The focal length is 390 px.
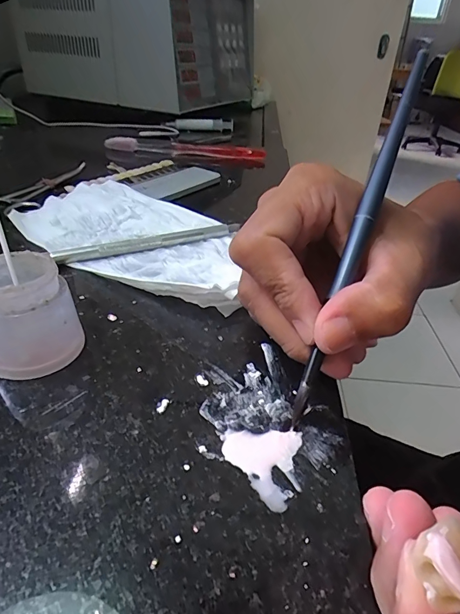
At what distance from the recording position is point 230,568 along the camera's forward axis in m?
0.104

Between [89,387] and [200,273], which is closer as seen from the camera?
[89,387]

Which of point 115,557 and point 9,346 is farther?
point 9,346

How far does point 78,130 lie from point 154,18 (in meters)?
0.316

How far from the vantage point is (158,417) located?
0.475 feet

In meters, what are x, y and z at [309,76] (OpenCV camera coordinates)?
(0.209, -0.605, 1.025)

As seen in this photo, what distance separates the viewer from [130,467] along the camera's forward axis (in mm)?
127

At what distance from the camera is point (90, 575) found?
101 millimetres

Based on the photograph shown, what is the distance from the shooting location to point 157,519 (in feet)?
0.375

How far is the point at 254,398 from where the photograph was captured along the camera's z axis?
0.155 m

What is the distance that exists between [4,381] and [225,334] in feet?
0.310

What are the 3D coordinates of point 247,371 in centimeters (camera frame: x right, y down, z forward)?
(0.8, 2.7, 16.7)

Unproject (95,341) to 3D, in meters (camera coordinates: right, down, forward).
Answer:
(-0.061, 0.016, 0.177)

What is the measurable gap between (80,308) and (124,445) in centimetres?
8.7

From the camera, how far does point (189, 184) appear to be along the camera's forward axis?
13.86 inches

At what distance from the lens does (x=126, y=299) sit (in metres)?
0.207

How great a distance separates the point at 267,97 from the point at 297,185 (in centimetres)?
94.9

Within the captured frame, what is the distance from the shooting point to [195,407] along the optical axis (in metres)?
0.149

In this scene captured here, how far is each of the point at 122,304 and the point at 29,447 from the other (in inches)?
3.45

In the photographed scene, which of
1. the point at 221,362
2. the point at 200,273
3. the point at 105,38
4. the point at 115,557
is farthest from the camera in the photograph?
the point at 105,38

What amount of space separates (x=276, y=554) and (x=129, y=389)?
7.9 centimetres

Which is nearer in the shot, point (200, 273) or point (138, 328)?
point (138, 328)

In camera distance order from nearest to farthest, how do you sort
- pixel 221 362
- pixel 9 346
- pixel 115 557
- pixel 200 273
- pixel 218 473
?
1. pixel 115 557
2. pixel 218 473
3. pixel 9 346
4. pixel 221 362
5. pixel 200 273
